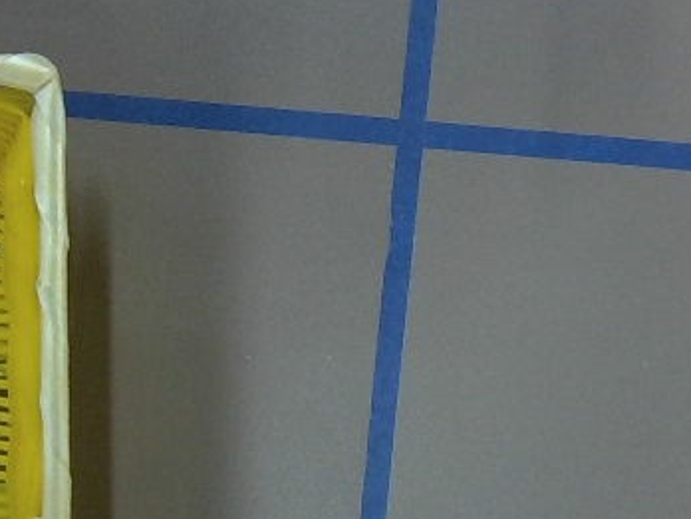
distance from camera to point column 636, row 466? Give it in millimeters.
354 millimeters.
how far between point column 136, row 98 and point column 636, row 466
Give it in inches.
9.4 inches.
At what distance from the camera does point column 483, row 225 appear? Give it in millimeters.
349 millimeters.
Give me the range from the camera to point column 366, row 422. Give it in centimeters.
35.2 centimeters.
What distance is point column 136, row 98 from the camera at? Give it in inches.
13.6 inches.
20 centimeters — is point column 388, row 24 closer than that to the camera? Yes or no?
No.
